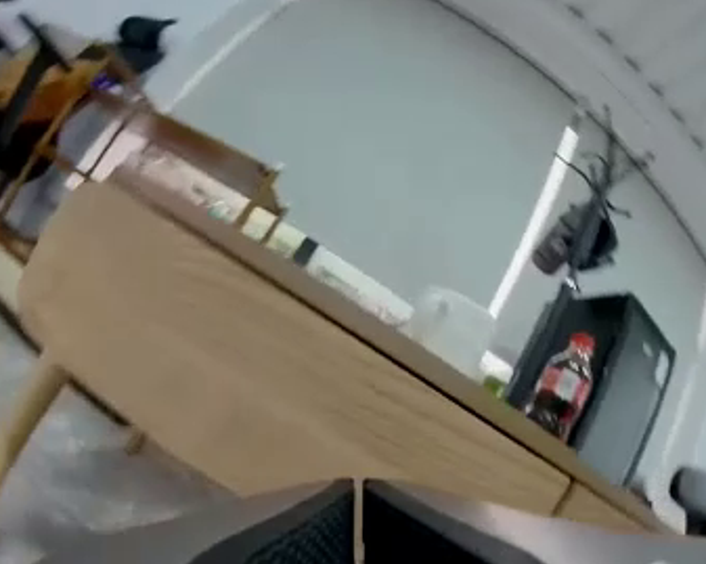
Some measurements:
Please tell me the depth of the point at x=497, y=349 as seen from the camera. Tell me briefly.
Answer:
1.38 m from the camera.
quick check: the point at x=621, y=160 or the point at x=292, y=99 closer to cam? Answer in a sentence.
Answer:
The point at x=292, y=99 is in front.
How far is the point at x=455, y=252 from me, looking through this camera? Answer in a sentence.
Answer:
The point at x=455, y=252 sits about 1.43 m away.
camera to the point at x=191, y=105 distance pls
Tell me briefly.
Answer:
Around 1.37 m.
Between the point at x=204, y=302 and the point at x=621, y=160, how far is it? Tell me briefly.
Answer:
Roughly 2.67 m in a straight line.
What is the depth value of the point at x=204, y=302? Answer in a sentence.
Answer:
I'd estimate 0.18 m.
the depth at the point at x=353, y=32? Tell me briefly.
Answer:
1.59 m or so.
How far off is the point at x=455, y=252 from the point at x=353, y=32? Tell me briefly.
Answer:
1.37 m or so.
